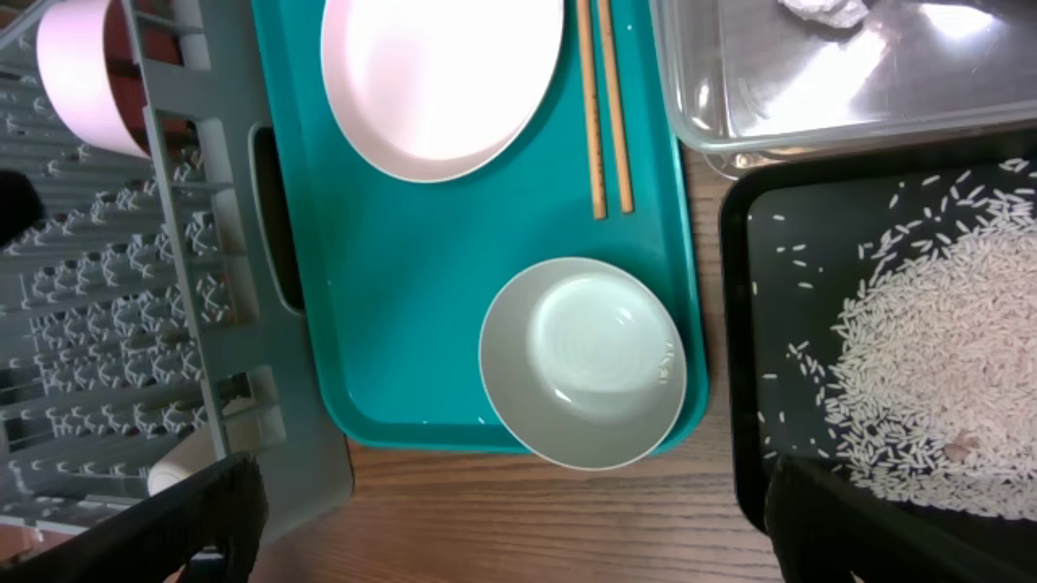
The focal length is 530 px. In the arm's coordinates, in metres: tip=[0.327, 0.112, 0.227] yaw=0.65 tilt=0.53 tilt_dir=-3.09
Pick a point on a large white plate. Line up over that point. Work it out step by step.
Large white plate: pixel (438, 67)
Going straight down, the gripper lands at: (688, 302)
Gap right in the picture ~ -0.171 m
Gap up in the picture ~ 0.145 m
Picture right, in the arm's axes = (cos(yaw), sin(yaw)) = (cos(0.65), sin(0.65)) = (0.796, 0.605)
Picture up, in the arm's axes = (-sin(yaw), cos(yaw)) = (-0.605, 0.796)
Move = gap right * picture right + gap up * picture up = -0.171 * (0.796, 0.605) + 0.145 * (-0.605, 0.796) = (-0.224, 0.012) m
New position = tip + move = (0.327, 0.112) + (-0.224, 0.012) = (0.103, 0.124) m
Length of the move = sqrt((-0.224)**2 + 0.012**2) = 0.224 m
Lined up before the move (within 0.02 m)? 0.224 >= 0.02, so no
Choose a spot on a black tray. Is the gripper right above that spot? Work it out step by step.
Black tray: pixel (830, 195)
Going straight down, the gripper lands at: (688, 302)
Gap right in the picture ~ 0.065 m
Gap up in the picture ~ 0.057 m
Picture right, in the arm's axes = (cos(yaw), sin(yaw)) = (cos(0.65), sin(0.65)) = (0.796, 0.605)
Picture up, in the arm's axes = (-sin(yaw), cos(yaw)) = (-0.605, 0.796)
Move = gap right * picture right + gap up * picture up = 0.065 * (0.796, 0.605) + 0.057 * (-0.605, 0.796) = (0.017, 0.085) m
New position = tip + move = (0.327, 0.112) + (0.017, 0.085) = (0.344, 0.197) m
Length of the move = sqrt(0.017**2 + 0.085**2) = 0.087 m
Lined up (within 0.02 m)? 0.087 >= 0.02, so no
